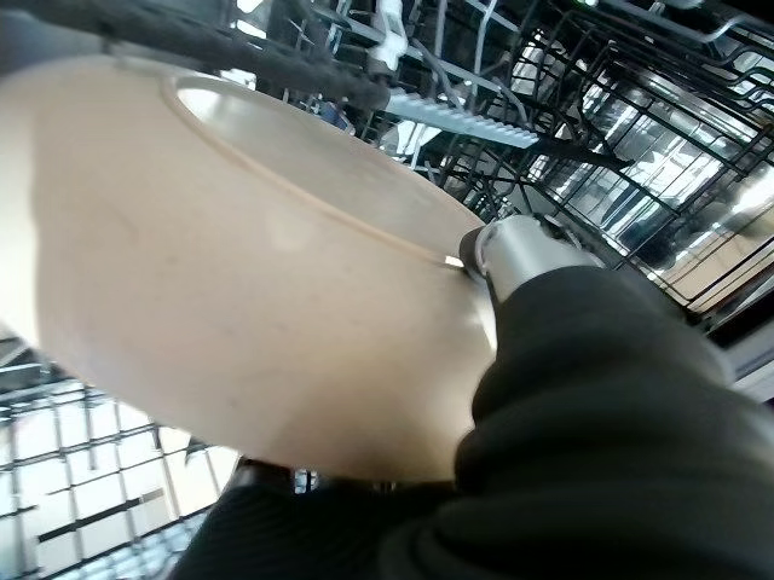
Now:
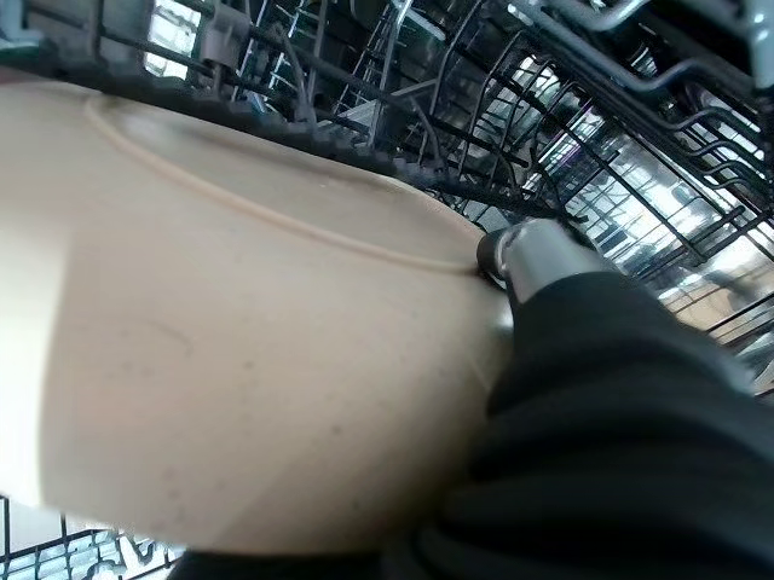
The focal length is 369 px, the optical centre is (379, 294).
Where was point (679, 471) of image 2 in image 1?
on the gripper
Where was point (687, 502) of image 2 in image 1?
on the gripper
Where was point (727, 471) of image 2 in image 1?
on the gripper
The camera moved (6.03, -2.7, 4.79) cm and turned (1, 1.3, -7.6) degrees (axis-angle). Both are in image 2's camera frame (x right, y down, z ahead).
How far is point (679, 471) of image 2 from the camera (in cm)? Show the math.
Same point in image 1: it moves with the camera, so can't triangulate
Depth ~ 4.1 cm
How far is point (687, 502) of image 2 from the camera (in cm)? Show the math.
Same point in image 1: it moves with the camera, so can't triangulate
Depth ~ 3.9 cm
